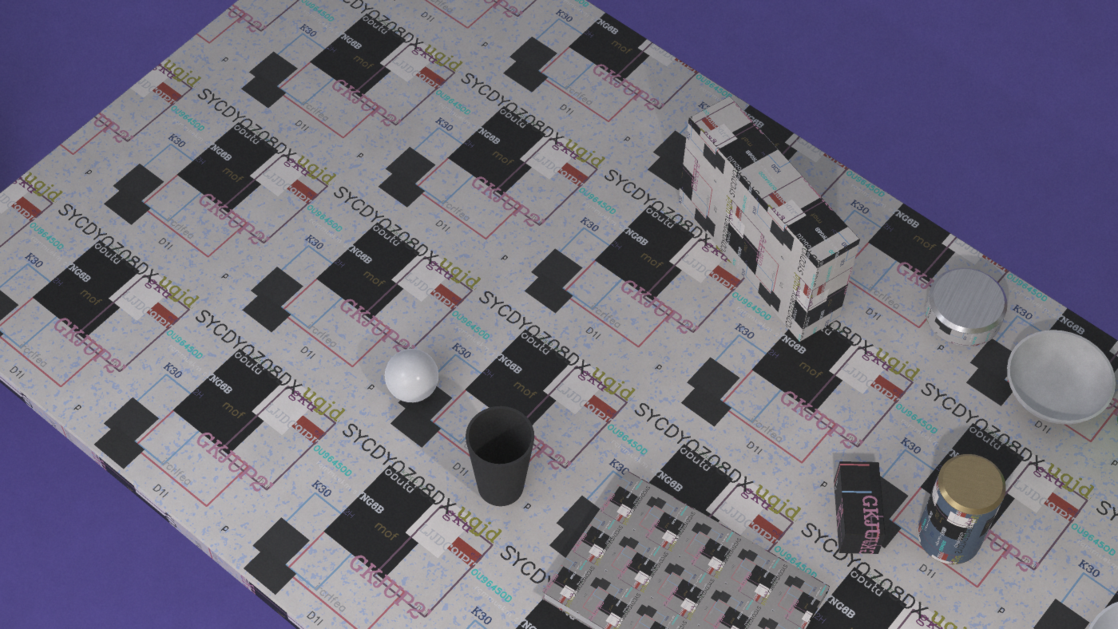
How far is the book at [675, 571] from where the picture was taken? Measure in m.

It's 1.93 metres away.

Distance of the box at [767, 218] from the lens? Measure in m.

Roughly 2.02 metres from the viewpoint.

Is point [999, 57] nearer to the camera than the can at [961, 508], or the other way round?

It's the can at [961, 508].

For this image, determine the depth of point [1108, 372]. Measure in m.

The depth is 2.05 metres.

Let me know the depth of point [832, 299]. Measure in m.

Around 2.06 metres.

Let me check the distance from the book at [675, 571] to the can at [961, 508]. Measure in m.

Best guess: 0.29 metres.

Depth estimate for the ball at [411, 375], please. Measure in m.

2.01 metres from the camera.

